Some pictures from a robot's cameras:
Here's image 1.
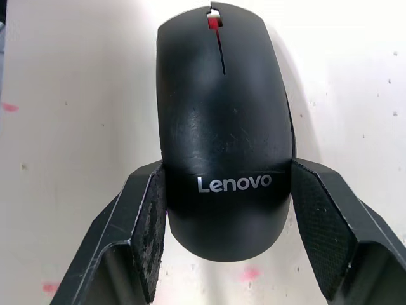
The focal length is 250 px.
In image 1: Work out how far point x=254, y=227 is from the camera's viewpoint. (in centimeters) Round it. 9cm
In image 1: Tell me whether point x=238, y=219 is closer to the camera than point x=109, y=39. yes
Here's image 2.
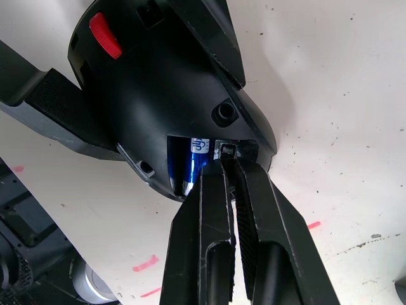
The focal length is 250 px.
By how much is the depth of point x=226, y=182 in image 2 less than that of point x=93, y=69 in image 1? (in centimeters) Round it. 5cm
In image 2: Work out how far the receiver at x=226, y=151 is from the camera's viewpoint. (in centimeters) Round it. 10cm
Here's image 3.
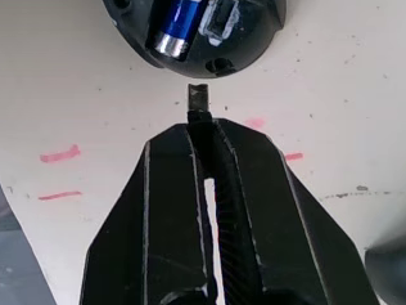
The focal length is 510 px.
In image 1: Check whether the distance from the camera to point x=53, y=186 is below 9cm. no
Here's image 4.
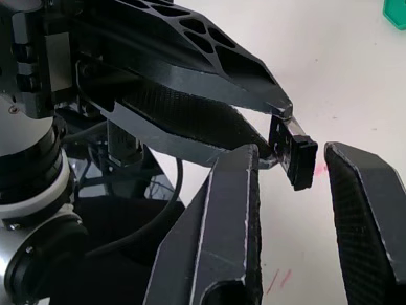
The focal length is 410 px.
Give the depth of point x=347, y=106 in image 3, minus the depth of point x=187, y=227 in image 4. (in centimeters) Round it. 13cm
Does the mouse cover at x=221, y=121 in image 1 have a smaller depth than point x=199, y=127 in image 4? yes
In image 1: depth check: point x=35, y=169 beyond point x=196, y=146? yes
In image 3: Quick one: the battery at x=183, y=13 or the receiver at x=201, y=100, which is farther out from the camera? the battery
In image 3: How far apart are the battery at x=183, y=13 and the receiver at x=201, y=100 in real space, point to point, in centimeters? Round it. 6cm
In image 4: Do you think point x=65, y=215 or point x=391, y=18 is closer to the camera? point x=391, y=18
